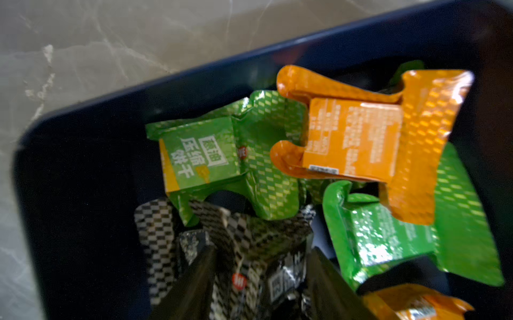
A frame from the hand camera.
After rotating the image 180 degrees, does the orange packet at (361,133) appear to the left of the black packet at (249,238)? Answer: Yes.
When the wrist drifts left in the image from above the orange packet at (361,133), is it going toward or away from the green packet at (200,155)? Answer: Toward.
